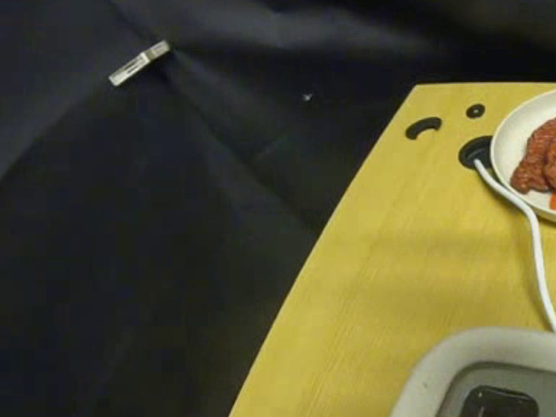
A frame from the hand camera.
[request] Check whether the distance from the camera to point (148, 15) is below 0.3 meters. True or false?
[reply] false
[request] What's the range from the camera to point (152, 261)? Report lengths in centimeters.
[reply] ~72.6 centimeters
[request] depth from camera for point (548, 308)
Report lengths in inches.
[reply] ~12.0 inches
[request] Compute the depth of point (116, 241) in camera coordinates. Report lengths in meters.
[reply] ~0.691 meters
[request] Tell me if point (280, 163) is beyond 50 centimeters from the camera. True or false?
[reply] true
